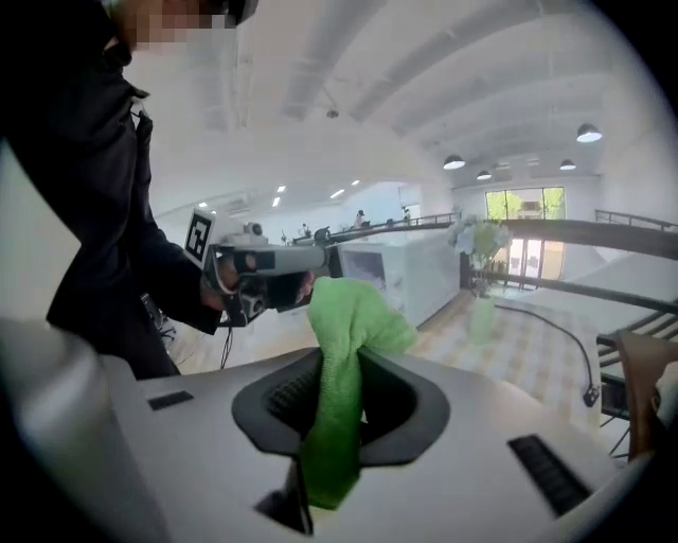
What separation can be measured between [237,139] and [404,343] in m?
3.790

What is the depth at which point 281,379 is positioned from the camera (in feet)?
0.206

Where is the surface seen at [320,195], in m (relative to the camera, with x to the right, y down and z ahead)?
(-0.641, -2.241, 4.587)

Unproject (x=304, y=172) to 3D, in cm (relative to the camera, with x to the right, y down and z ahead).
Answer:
(-72.9, -191.3, 283.3)

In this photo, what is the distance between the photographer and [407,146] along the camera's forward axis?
355.7 cm

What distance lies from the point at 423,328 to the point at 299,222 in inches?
187.11

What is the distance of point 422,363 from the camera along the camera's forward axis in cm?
7.5

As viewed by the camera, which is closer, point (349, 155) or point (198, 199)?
point (198, 199)

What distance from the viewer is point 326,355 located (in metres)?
0.096

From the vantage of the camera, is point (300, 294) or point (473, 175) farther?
point (473, 175)

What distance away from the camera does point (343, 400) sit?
88 millimetres

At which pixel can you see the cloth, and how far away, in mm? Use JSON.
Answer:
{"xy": [343, 319], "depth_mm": 105}

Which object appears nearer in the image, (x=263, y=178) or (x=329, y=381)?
(x=329, y=381)

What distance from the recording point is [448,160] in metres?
2.763

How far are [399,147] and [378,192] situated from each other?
1.582 meters

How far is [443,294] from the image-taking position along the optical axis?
47.0cm

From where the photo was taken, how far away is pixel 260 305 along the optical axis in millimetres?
201

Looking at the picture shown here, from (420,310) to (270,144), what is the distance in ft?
11.708
